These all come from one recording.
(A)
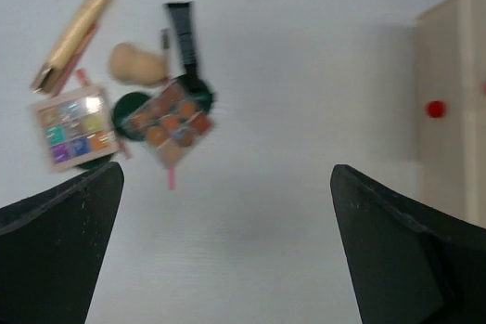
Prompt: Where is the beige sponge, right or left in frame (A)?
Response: left

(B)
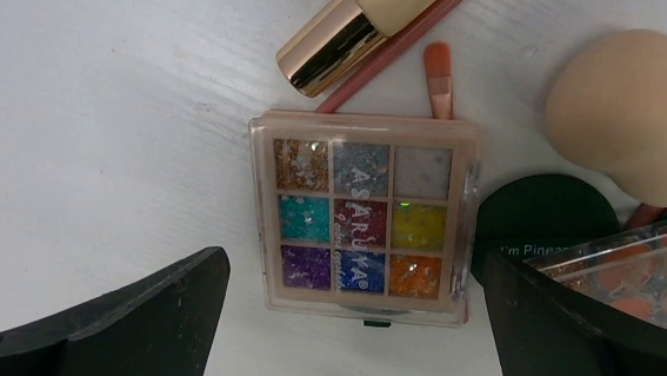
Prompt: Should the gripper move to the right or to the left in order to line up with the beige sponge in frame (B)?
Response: right

